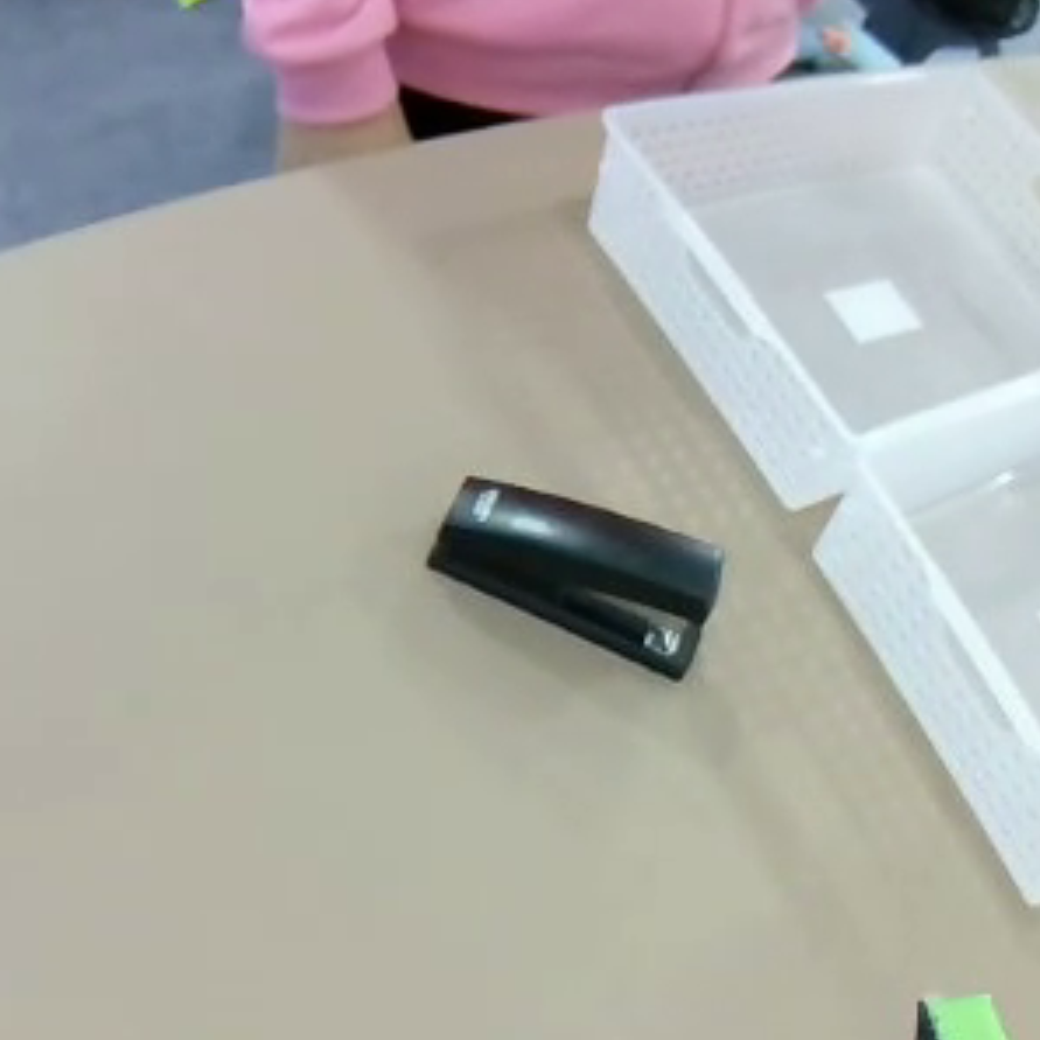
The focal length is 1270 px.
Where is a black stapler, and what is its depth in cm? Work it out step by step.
Location: (621, 583)
Endpoints: (449, 514), (706, 617)
Size in pixels = √((706 − 449)² + (617 − 514)²) = 277 px
Physical size ≈ 11.0 cm
Distance = focal length × physical size ÷ size in pixels = 1270 × 11.0 ÷ 277 = 50.4 cm
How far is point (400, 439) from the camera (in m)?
0.559
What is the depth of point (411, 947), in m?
0.468
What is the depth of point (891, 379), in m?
0.631
